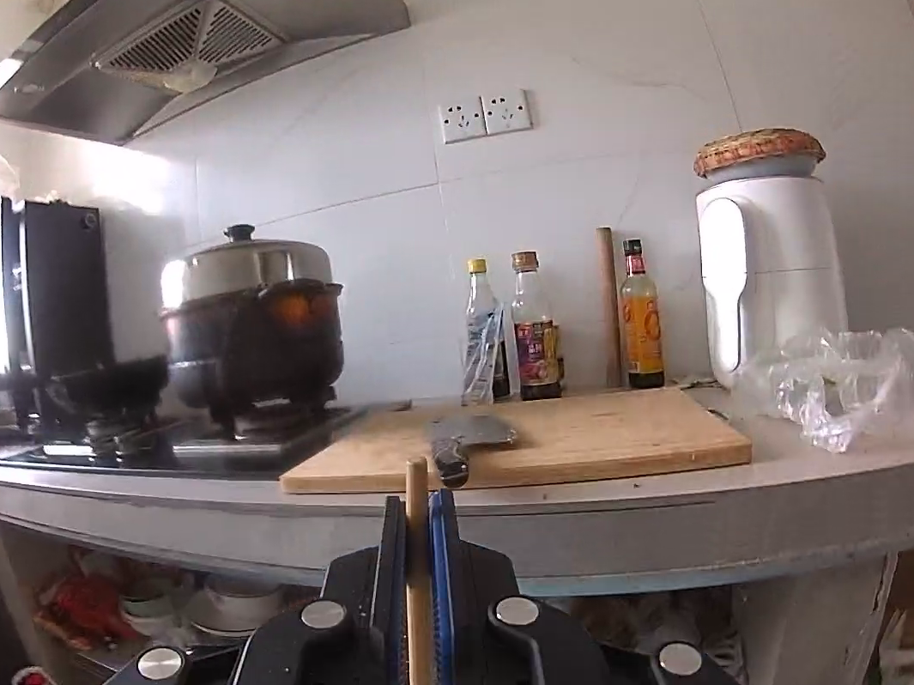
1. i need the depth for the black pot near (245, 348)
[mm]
660 mm
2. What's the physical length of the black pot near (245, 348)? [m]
0.257 m
